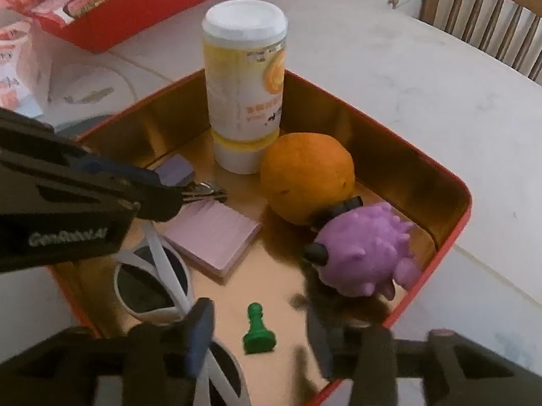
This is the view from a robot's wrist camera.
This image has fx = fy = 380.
will need to grip the purple spiky toy, how wide is it Best guess: 5.3 cm.
Say the depth of the green pawn. 18.0 cm.
Camera distance of the purple spiky toy? It's 16.8 cm away.
